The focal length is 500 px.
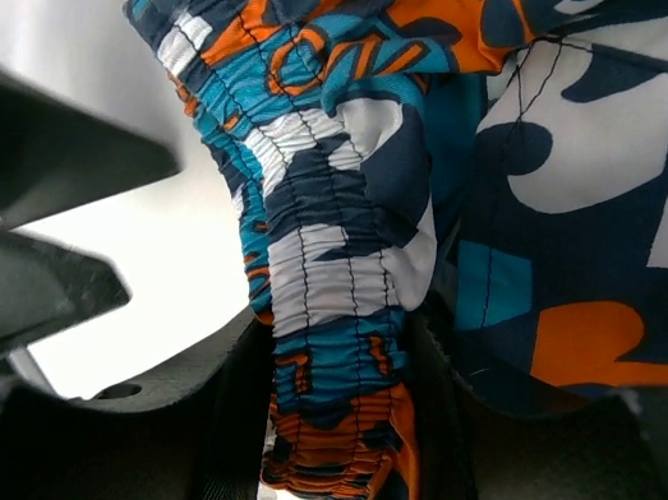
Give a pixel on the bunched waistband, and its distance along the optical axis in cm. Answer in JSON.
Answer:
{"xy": [327, 286], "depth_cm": 12.1}

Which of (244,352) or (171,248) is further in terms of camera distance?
(171,248)

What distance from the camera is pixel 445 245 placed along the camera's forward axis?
14.4cm

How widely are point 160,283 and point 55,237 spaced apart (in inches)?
4.04

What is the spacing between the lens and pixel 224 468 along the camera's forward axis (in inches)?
3.62

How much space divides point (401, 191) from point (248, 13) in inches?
2.29

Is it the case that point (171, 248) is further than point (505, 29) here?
Yes

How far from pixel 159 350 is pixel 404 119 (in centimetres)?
20.5

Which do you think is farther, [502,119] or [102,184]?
[102,184]

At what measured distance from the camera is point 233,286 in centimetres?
22.1

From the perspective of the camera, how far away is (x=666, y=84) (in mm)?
99

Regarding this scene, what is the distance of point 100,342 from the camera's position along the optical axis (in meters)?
0.30

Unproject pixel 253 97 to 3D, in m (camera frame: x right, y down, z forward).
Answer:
(-0.021, -0.039, 0.124)

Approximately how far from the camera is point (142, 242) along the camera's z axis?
0.829 ft

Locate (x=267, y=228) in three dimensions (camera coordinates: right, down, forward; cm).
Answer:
(-1.8, -0.5, 12.6)

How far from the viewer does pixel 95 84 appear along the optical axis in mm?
245

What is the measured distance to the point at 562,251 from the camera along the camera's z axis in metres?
0.12

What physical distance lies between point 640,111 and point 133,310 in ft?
0.84
